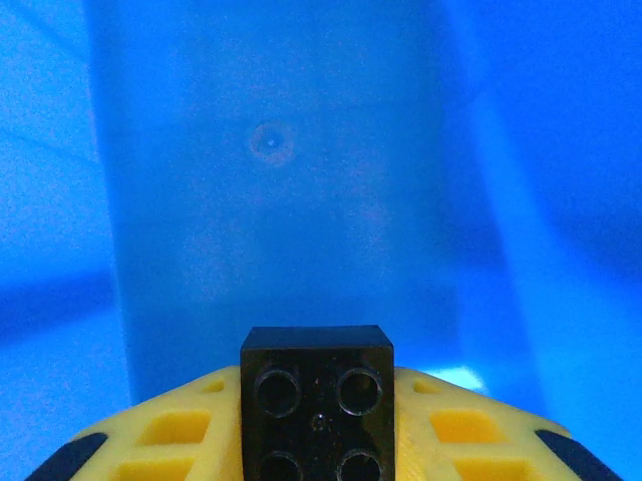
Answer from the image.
(1) How far is the black cube at (316,397) from where the picture was taken? Reply in plain English.
Solution: Roughly 7.3 cm.
(2) 7 cm — is the surface at (258,70) closer than that to the camera?
Solution: No
(3) Report the depth value at the surface at (379,405). Reply in plain English.
Solution: Estimated at 7.3 cm.
(4) I want to know how far the surface at (296,200) is from the camera. Reply in plain English.
Solution: The surface at (296,200) sits about 14.7 cm away.
(5) What distance separates the surface at (237,84) from the camera? Reply in plain English.
Solution: 14.6 cm or so.
(6) Distance of the black cube at (316,397) relative to the surface at (326,19)? Reply in plain English.
Solution: approx 13.6 cm
(7) Depth of the surface at (326,19) from the viewer? Reply in plain English.
Solution: Maybe 14.8 cm.
(8) What's the range from the camera to the surface at (89,55)? Reply in plain English.
Solution: Its depth is about 14.3 cm.
